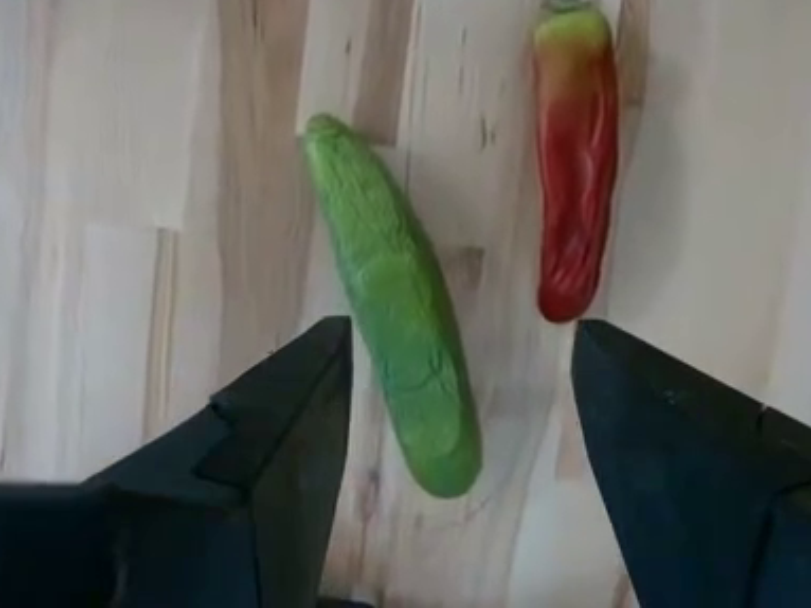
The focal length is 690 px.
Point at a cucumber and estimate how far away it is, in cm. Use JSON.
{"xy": [392, 299], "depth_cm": 26.9}
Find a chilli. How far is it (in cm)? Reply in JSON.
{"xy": [572, 147], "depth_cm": 26.5}
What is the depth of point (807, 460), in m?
0.063
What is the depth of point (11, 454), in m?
0.311
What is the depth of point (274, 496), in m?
0.066
